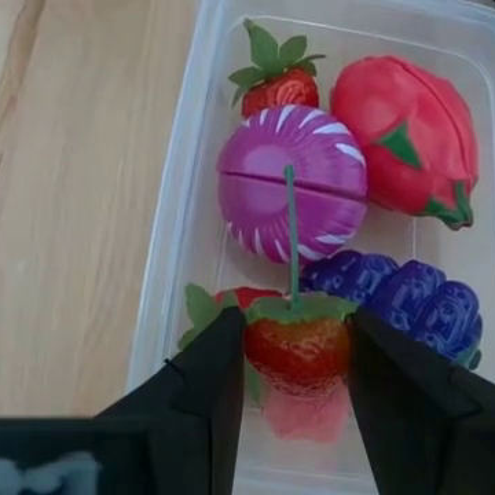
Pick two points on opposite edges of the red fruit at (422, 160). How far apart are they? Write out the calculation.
Physical size ≈ 7.1 cm
Opposite edges: (375, 57), (454, 229)
Size in the image = √((454 − 375)² + (229 − 57)²) = 189 px
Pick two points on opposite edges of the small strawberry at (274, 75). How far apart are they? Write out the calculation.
Physical size ≈ 2.8 cm
Opposite edges: (245, 68), (317, 87)
Size in the image = √((317 − 245)² + (87 − 68)²) = 74 px
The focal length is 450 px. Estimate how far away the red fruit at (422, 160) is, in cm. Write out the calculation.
Distance from the camera = focal length × physical size / size in the image = 450 × 7.1 / 189 = 16.9 cm
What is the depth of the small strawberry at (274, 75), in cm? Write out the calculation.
Distance from the camera = focal length × physical size / size in the image = 450 × 2.8 / 74 = 17.0 cm
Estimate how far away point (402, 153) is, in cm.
15.6
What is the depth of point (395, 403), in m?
0.074
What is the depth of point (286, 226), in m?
0.144
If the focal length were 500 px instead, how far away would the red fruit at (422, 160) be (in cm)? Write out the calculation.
Distance from the camera = focal length × physical size / size in the image = 500 × 7.1 / 189 = 18.8 cm
